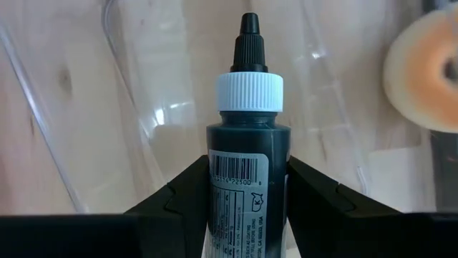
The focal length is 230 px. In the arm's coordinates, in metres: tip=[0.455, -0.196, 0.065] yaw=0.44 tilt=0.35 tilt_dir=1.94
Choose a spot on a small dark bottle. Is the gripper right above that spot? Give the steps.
Small dark bottle: pixel (247, 140)
Where the gripper would land: (250, 168)
Error right in the image ~ -0.003 m
Error up in the image ~ 0.014 m
Image right, in the arm's axes = (cos(yaw), sin(yaw)) = (cos(0.44), sin(0.44)) = (0.905, 0.426)
Image up, in the arm's axes = (-sin(yaw), cos(yaw)) = (-0.426, 0.905)
Move = error right * image right + error up * image up = -0.003 * (0.905, 0.426) + 0.014 * (-0.426, 0.905) = (-0.009, 0.011) m
Goal = tip + move = (0.455, -0.196) + (-0.009, 0.011) = (0.446, -0.185) m
Distance to move = sqrt((-0.009)**2 + 0.011**2) = 0.014 m
Lined up (within 0.02 m)? 0.014 < 0.02, so yes
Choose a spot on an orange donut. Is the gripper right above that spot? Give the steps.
Orange donut: pixel (420, 90)
Where the gripper would land: (250, 168)
Error right in the image ~ 0.126 m
Error up in the image ~ 0.045 m
Image right, in the arm's axes = (cos(yaw), sin(yaw)) = (cos(0.44), sin(0.44)) = (0.905, 0.426)
Image up, in the arm's axes = (-sin(yaw), cos(yaw)) = (-0.426, 0.905)
Move = error right * image right + error up * image up = 0.126 * (0.905, 0.426) + 0.045 * (-0.426, 0.905) = (0.095, 0.094) m
Goal = tip + move = (0.455, -0.196) + (0.095, 0.094) = (0.550, -0.102) m
Distance to move = sqrt(0.095**2 + 0.094**2) = 0.134 m
Lined up (within 0.02 m)? 0.134 >= 0.02, so no
